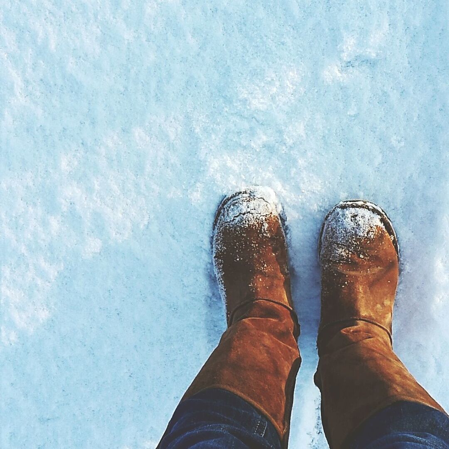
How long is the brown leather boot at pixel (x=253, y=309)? 33.0 cm.
